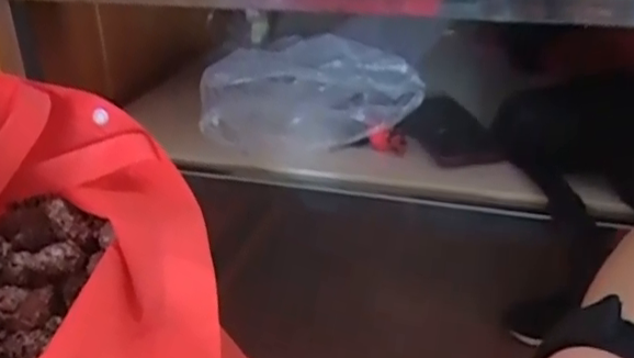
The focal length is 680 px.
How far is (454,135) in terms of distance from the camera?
2.331ft

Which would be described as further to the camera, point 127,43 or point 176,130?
point 176,130

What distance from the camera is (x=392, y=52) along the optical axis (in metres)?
0.72

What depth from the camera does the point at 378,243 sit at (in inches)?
28.71

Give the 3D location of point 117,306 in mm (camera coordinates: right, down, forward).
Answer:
(-108, 69, 366)

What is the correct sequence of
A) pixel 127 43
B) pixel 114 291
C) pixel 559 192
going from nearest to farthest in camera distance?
1. pixel 114 291
2. pixel 559 192
3. pixel 127 43

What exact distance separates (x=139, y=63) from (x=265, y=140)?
0.30 meters

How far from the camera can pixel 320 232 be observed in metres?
0.73

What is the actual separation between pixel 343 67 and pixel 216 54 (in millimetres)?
402

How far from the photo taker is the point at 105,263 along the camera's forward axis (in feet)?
1.24

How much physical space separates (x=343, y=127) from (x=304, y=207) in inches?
3.66

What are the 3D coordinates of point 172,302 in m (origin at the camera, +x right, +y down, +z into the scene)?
(-0.078, 0.067, 0.365)

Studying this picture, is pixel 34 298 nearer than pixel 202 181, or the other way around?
pixel 34 298

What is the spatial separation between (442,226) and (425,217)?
0.03 metres

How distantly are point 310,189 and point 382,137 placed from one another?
9.8 cm

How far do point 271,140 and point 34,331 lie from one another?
0.34m

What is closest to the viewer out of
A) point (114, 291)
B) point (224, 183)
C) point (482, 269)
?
point (114, 291)

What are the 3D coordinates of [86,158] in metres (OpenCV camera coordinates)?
(-0.161, -0.014, 0.471)

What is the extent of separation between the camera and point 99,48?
91.2cm

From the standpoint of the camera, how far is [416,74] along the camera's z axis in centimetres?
72.6

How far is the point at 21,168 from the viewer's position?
471mm

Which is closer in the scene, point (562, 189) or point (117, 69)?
point (562, 189)

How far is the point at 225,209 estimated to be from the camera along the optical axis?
2.482ft
